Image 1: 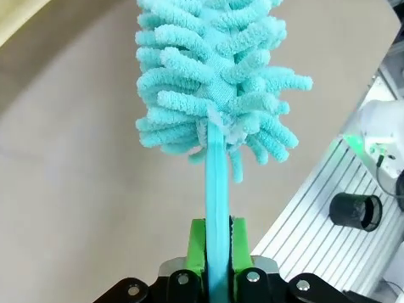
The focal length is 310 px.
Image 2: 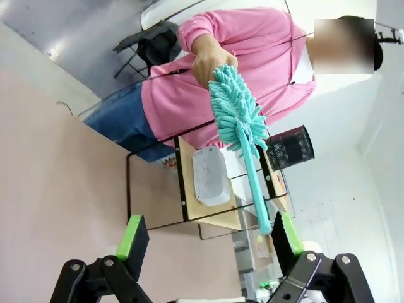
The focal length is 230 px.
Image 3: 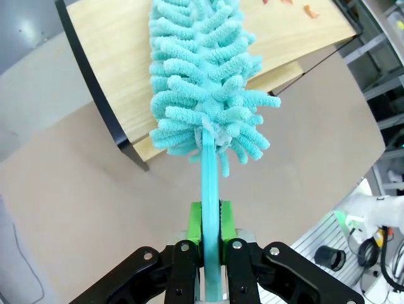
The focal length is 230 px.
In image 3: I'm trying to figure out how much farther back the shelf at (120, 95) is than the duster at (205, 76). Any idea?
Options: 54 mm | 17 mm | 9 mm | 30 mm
54 mm

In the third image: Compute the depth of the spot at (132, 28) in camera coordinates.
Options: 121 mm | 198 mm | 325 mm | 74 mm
198 mm

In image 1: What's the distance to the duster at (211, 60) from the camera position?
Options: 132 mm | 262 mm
132 mm

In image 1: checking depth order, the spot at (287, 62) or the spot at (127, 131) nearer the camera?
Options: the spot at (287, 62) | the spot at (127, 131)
the spot at (127, 131)

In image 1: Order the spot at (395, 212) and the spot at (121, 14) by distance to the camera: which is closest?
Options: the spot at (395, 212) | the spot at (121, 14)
the spot at (121, 14)

